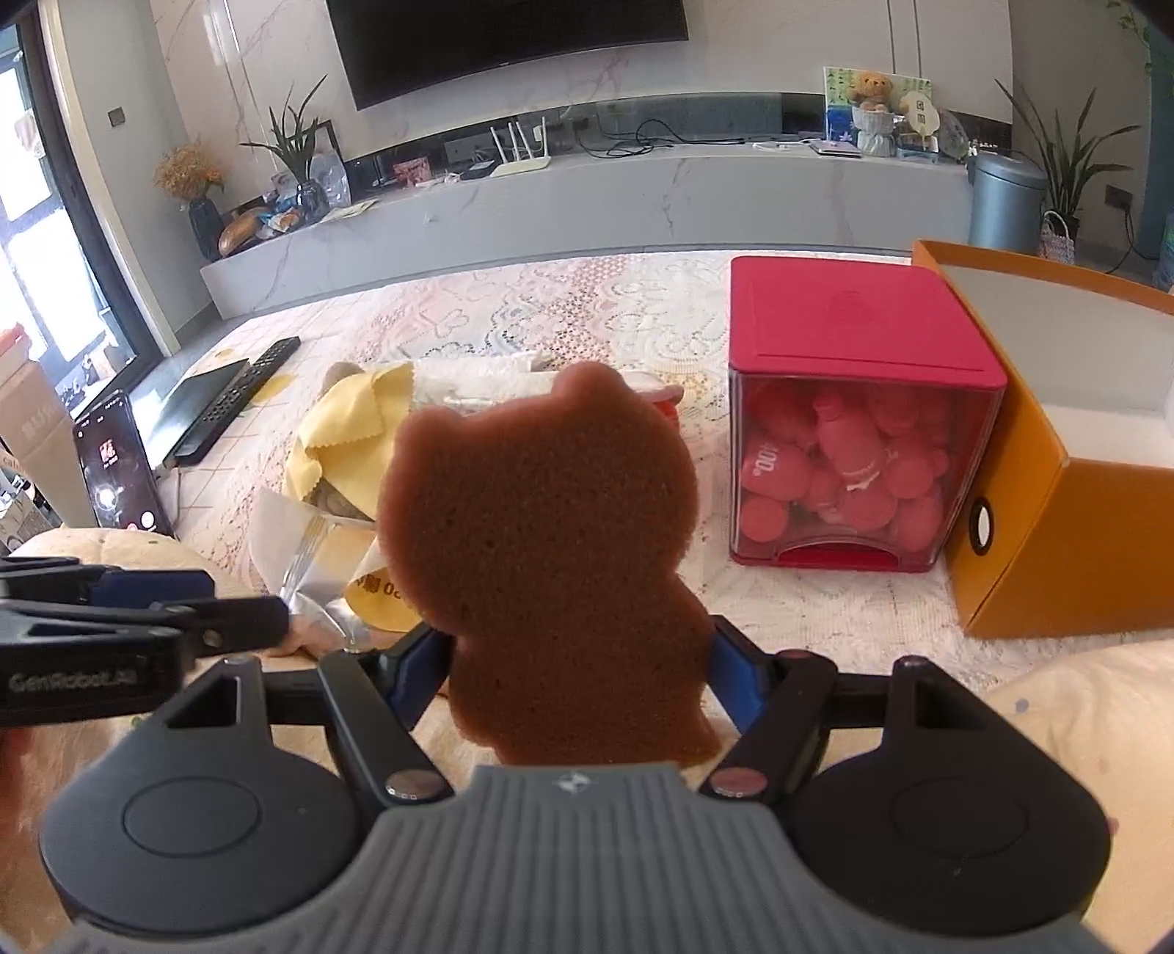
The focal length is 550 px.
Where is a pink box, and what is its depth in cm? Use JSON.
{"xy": [866, 385], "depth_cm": 19.7}
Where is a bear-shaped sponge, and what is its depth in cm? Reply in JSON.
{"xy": [536, 525], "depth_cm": 10.5}
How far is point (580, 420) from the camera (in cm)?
10.2
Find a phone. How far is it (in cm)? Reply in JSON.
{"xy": [119, 481], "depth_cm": 35.5}
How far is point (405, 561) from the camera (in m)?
0.104
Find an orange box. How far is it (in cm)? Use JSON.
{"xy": [1049, 551], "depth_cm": 16.3}
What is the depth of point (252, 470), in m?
0.425
